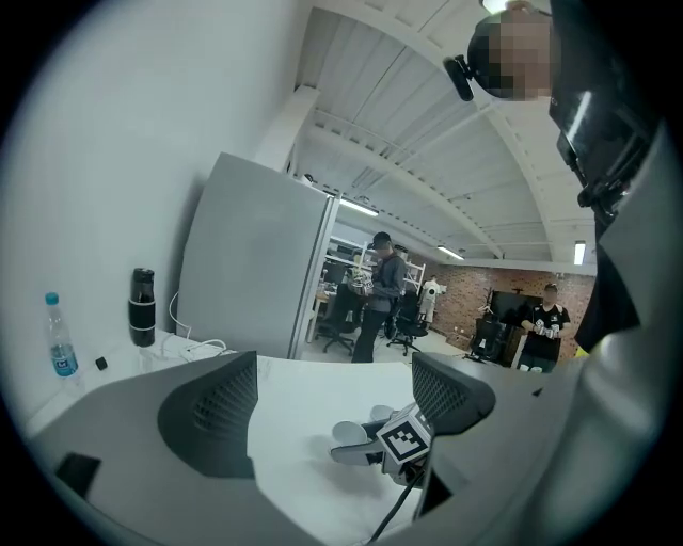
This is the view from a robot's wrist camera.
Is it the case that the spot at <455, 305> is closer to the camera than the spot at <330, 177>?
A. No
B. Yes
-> A
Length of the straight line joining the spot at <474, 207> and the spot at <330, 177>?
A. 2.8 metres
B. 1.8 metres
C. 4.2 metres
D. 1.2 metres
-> A
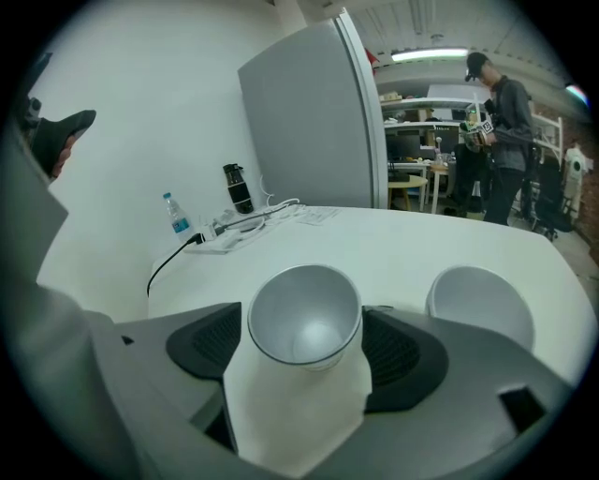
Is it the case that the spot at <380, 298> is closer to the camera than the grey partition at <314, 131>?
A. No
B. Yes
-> B
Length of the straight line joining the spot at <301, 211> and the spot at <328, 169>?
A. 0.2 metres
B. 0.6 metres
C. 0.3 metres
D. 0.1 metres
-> A
